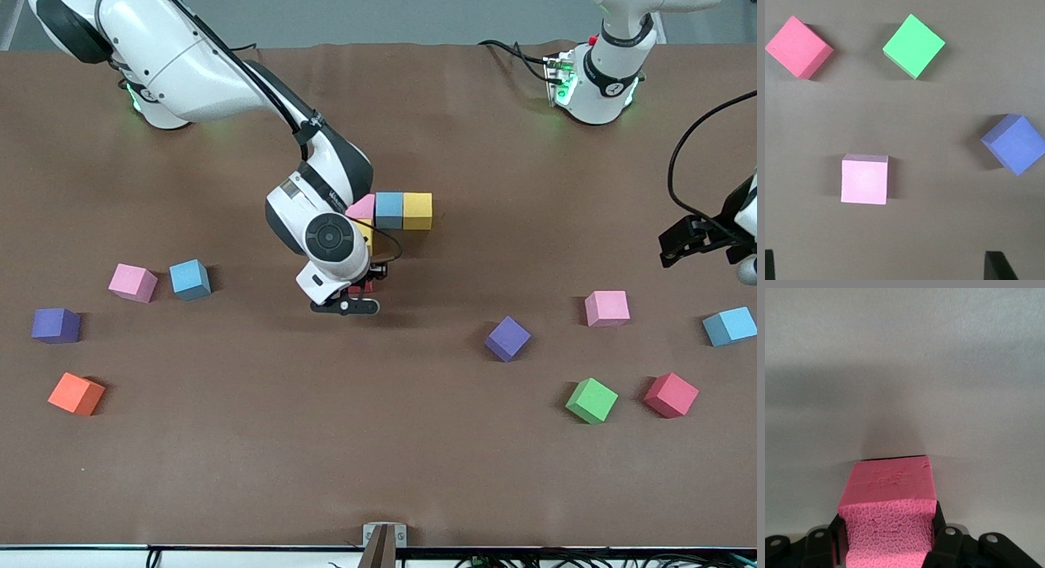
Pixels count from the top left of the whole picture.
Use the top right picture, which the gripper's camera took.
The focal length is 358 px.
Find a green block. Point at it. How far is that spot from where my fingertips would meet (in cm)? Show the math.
Where the fingertips would meet: pixel (879, 271), depth ~ 16.4 cm
Green block: pixel (914, 45), depth ~ 47.3 cm
Ahead = object depth - fingertip depth = 47.3 - 16.4 = 30.9 cm
Right of the fingertips ~ 2.8 cm
Down from the fingertips ~ -18.3 cm
Total distance = sqrt(ahead**2 + right**2 + down**2) = sqrt(30.9**2 + 2.8**2 + (-18.3)**2) = 36.0 cm
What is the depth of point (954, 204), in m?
0.562
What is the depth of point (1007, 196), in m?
0.562
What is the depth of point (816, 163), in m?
0.552
